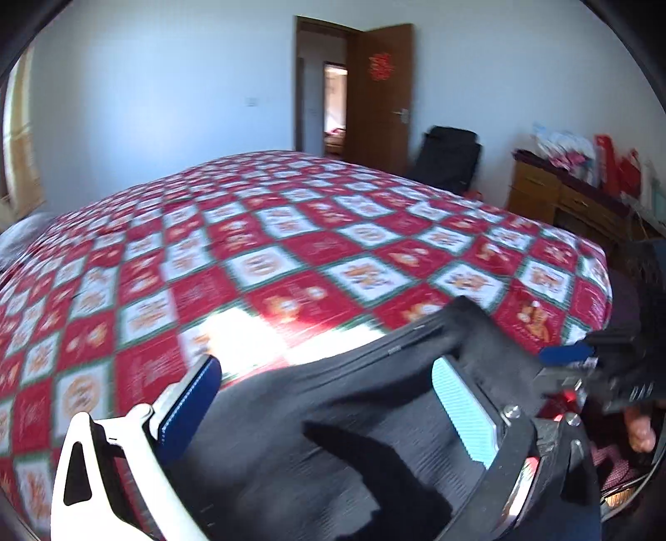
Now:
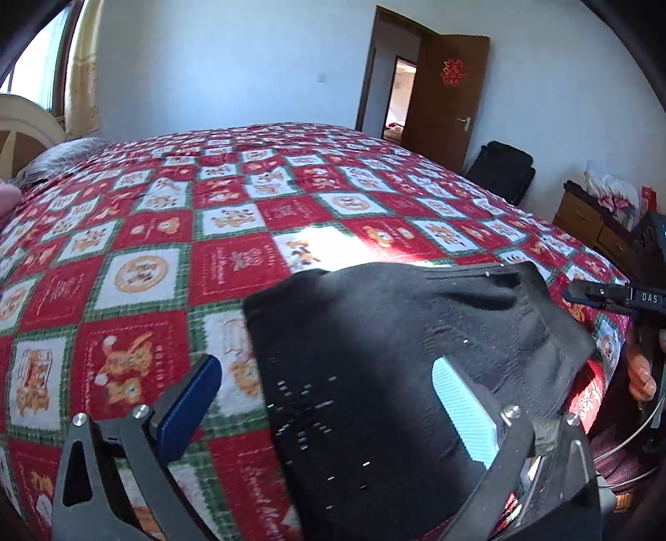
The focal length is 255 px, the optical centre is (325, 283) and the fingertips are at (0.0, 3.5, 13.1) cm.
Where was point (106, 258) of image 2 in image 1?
[54, 382]
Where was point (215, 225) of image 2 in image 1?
[133, 328]
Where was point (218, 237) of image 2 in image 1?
[135, 344]
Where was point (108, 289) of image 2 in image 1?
[60, 415]
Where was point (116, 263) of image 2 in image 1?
[61, 387]
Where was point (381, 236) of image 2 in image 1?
[285, 307]
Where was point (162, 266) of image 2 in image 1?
[95, 386]
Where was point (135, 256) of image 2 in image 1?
[73, 379]
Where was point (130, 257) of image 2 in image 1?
[70, 379]
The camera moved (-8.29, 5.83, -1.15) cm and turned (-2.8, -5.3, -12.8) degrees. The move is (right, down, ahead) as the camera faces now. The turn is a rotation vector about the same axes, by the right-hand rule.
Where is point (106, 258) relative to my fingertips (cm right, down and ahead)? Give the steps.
Same point in image 1: (54, 382)
Lens distortion: too large to triangulate
Estimated depth ~ 18.4 cm
Right of the camera ~ -21.8 cm
Down from the camera ~ -2.5 cm
Offset = (right, down, depth) - fingertips = (-21.8, -2.5, 18.4) - (0.0, 3.5, 13.1) = (-21.8, -6.0, 5.3) cm
Between the fingers? no
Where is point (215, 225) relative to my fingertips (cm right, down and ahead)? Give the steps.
Same point in image 1: (133, 328)
Lens distortion: too large to triangulate
Estimated depth ~ 26.9 cm
Right of the camera ~ -12.6 cm
Down from the camera ~ -6.7 cm
Offset = (right, down, depth) - fingertips = (-12.6, -6.7, 26.9) - (0.0, 3.5, 13.1) = (-12.6, -10.2, 13.8) cm
Between the fingers? no
